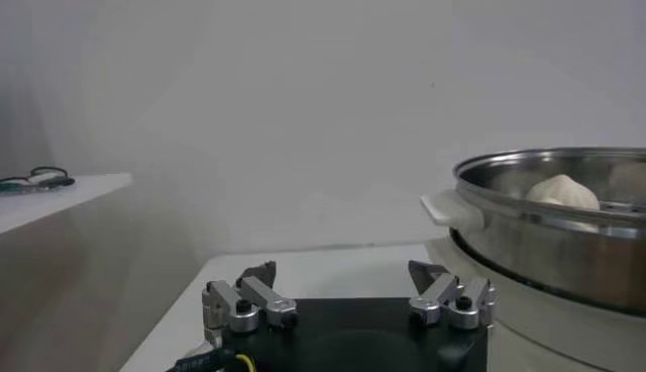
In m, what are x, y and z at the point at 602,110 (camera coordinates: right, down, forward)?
(0.534, -0.151, 0.635)

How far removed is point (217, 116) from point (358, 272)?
0.403 m

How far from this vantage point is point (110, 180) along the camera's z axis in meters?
0.549

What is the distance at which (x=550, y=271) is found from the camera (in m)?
0.253

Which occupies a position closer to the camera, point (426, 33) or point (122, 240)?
point (426, 33)

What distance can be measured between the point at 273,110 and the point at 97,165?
381 mm

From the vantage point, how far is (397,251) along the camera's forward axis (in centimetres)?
68.4

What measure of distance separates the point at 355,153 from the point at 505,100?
0.304m

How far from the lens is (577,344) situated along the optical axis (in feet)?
0.830

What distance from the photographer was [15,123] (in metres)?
0.650

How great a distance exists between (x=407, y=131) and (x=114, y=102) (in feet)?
1.884

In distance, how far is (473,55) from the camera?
613 millimetres

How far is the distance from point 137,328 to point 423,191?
732 mm

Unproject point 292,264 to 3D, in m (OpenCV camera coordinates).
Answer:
(-0.068, 0.150, 0.663)

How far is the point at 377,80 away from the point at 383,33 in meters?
0.082

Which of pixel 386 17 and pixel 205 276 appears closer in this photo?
pixel 386 17

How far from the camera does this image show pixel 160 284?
74.9 centimetres

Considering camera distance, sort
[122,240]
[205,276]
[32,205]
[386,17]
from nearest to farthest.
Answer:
[32,205] → [386,17] → [205,276] → [122,240]

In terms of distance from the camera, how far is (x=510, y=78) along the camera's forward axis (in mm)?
623

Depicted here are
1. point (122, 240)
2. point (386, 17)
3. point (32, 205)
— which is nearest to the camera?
point (32, 205)

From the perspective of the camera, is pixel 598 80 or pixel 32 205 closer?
pixel 32 205

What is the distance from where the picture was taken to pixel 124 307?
76.6cm

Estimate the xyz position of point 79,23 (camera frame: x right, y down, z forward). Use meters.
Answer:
(-0.452, -0.302, 0.601)
